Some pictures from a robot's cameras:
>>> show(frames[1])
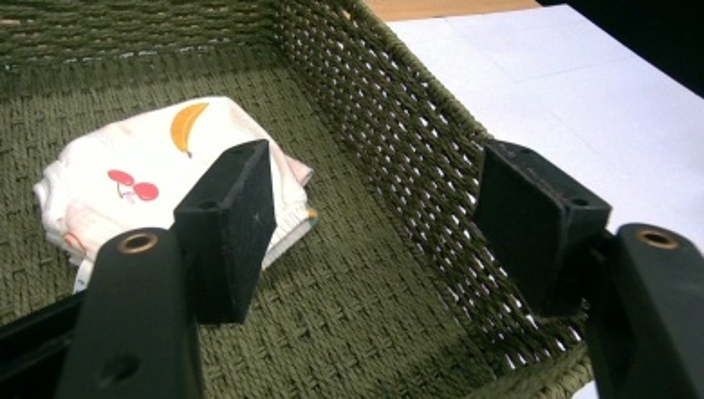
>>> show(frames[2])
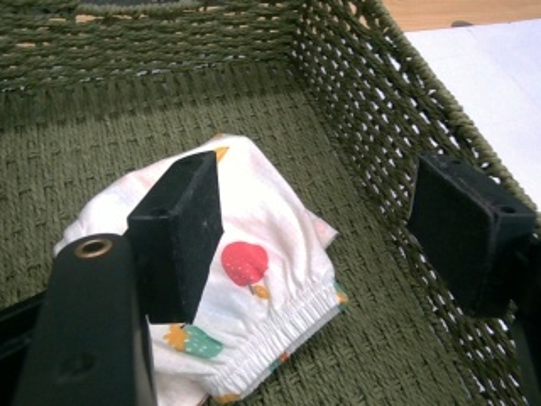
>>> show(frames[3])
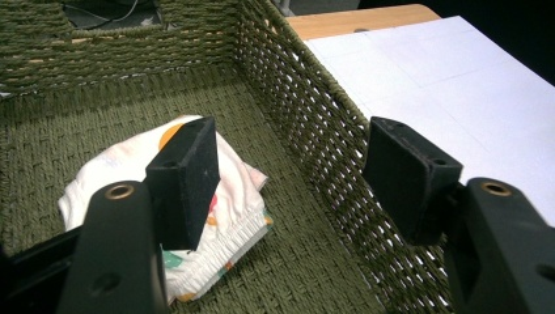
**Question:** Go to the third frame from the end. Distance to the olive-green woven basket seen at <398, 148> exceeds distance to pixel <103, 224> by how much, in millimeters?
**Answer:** 55 mm

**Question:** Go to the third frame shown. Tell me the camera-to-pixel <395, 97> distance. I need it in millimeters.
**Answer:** 406 mm

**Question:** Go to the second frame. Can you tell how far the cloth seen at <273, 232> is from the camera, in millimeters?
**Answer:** 230 mm

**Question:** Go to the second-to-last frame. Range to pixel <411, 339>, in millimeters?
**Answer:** 229 mm

